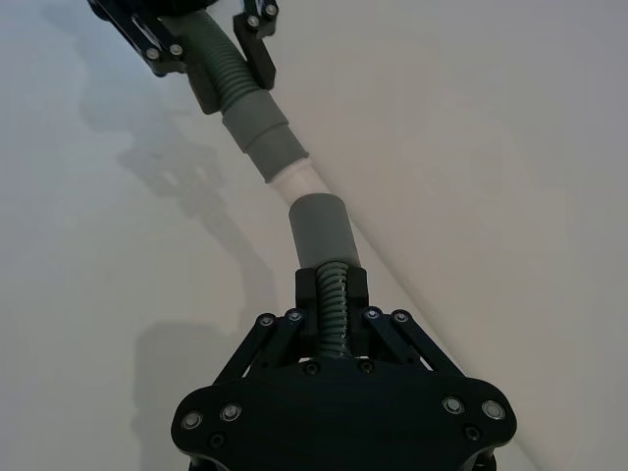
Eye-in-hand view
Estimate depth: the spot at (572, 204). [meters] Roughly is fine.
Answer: Depth: 0.33 meters.
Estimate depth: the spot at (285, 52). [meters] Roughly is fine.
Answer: Depth: 0.53 meters.
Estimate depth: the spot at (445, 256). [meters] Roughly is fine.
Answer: Depth: 0.41 meters.
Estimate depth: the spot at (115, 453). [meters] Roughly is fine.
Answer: Depth: 0.23 meters.
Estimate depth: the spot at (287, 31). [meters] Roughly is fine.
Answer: Depth: 0.52 meters.
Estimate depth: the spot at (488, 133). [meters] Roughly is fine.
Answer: Depth: 0.37 meters.
